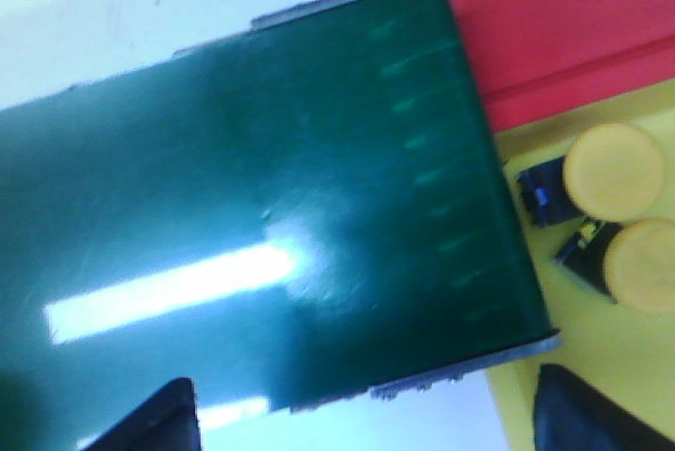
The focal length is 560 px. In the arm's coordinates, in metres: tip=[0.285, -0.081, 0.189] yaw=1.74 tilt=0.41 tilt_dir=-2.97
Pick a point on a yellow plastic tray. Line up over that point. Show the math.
Yellow plastic tray: pixel (663, 365)
Where the gripper would land: (373, 355)
Error right in the picture ≈ 0.147 m
Error up in the picture ≈ -0.016 m
Picture right, in the arm's axes = (cos(yaw), sin(yaw)) = (cos(1.74), sin(1.74)) = (-0.168, 0.986)
Picture up, in the arm's axes = (-sin(yaw), cos(yaw)) = (-0.986, -0.168)
Move = error right × picture right + error up × picture up = 0.147 × (-0.168, 0.986) + (-0.016) × (-0.986, -0.168) = (-0.009, 0.148) m
New position = tip + move = (0.285, -0.081) + (-0.009, 0.148) = (0.276, 0.067) m
Distance to move = √((-0.009)² + 0.148²) = 0.148 m
Lined up before moving (within 0.02 m)? 0.148 ≥ 0.02, so no
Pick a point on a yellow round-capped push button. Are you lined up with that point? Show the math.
Yellow round-capped push button: pixel (613, 174)
Where the gripper would land: (373, 355)
Error right in the picture ≈ 0.092 m
Error up in the picture ≈ 0.068 m
Picture right, in the arm's axes = (cos(yaw), sin(yaw)) = (cos(1.74), sin(1.74)) = (-0.168, 0.986)
Picture up, in the arm's axes = (-sin(yaw), cos(yaw)) = (-0.986, -0.168)
Move = error right × picture right + error up × picture up = 0.092 × (-0.168, 0.986) + 0.068 × (-0.986, -0.168) = (-0.083, 0.079) m
New position = tip + move = (0.285, -0.081) + (-0.083, 0.079) = (0.202, -0.002) m
Distance to move = √((-0.083)² + 0.079²) = 0.115 m
Lined up (within 0.02 m)? 0.115 ≥ 0.02, so no
